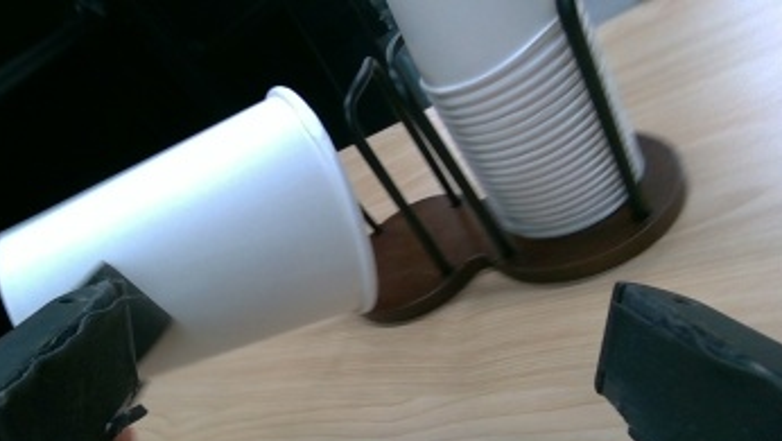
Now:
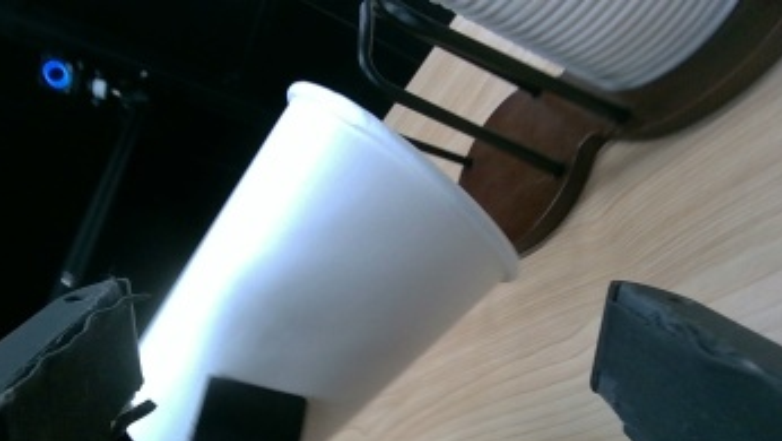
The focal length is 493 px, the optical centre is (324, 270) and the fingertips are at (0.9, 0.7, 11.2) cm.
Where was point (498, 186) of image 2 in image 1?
[394, 261]
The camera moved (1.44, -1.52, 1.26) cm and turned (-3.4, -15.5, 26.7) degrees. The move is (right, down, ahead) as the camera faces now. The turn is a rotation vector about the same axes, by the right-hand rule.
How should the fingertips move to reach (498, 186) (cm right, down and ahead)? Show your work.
In image 1: (394, 261)
Lens distortion: small
With the camera's turn undone = (394, 261) rotated by (3.4, 15.5, -26.7) degrees = (515, 165)
Parallax in y = 165 - 186 = -21 px
Pixels from centre = 165 - 270 = -105 px
Depth = (focal length * move down - pixels from centre * move ahead) / parallax = (493 * (-1.52) - (-105) * 1.26) / (-21) = (-749.36 - (-132.3)) / (-21) = -617.06 / (-21) = 29.4 cm
Right of the camera = (x - centre x) * depth / focal length = (498 - 324) * 29.4 / 493 = 10.4 cm
Down from the camera = (y - centre y) * depth / focal length = (186 - 270) * 29.4 / 493 = -5.0 cm
Offset = (right, down, depth) - fingertips = (10.4, -5.0, 29.4) - (0.9, 0.7, 11.2) = (9.5, -5.7, 18.2) cm
Between the fingers? no
